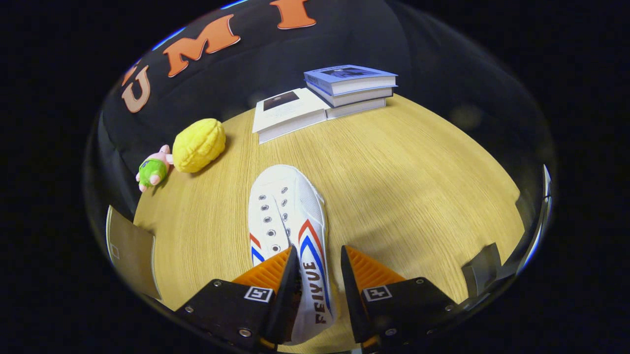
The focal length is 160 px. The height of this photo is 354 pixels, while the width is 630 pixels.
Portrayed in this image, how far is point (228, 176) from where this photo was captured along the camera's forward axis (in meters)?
0.282

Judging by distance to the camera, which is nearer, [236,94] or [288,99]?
[288,99]

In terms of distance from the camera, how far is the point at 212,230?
210mm

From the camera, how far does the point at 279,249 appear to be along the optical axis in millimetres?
137

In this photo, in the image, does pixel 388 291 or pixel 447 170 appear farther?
pixel 447 170

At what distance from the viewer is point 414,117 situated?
0.890 ft

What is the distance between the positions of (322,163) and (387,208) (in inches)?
4.77

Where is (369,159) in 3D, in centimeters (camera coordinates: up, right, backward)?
(4.0, 7.4, -22.7)

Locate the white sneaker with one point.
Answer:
[288, 211]

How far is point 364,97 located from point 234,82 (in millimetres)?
528

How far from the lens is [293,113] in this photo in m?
0.321

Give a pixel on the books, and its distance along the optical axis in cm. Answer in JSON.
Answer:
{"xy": [344, 86], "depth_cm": 25.8}

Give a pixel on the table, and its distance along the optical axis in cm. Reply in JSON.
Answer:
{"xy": [418, 172], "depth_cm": 19.4}

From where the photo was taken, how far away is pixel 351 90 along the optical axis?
267mm

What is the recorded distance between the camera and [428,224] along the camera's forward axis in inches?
5.86

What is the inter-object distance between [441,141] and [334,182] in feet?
0.696

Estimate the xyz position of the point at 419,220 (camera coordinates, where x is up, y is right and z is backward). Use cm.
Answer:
(-4.9, 11.4, -15.6)

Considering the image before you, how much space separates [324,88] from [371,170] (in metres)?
0.236

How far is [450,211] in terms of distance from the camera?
14.8 centimetres

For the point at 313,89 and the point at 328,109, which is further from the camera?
the point at 313,89
